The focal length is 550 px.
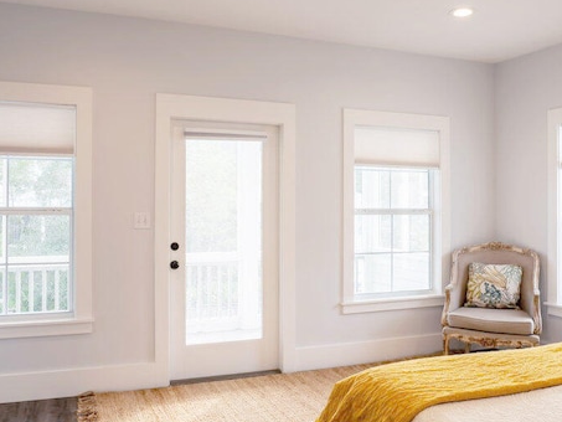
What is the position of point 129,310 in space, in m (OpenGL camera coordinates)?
(-1.05, -0.69, -3.88)

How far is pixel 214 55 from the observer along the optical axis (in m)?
4.06

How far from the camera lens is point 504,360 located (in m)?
2.21

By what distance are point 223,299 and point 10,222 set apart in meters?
1.58

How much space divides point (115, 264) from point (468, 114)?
326 centimetres

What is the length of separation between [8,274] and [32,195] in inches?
21.4

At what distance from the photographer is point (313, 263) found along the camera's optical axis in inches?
171

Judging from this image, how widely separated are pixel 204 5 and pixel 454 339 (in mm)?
3369

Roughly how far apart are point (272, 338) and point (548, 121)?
2.85 metres

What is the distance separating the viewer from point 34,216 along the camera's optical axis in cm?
373

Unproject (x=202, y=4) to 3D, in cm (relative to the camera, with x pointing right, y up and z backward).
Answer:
(-51, 135, -359)

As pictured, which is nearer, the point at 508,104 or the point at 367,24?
the point at 367,24

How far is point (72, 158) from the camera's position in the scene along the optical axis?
12.4 feet

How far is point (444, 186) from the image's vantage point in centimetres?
478

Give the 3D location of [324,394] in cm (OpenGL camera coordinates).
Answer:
(30, -124, -377)

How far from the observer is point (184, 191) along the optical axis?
4.05 m

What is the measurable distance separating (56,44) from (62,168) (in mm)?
826

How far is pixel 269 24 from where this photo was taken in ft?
13.0

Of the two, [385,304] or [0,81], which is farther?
[385,304]

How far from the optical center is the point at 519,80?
4.75 meters

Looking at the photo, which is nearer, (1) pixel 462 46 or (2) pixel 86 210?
(2) pixel 86 210
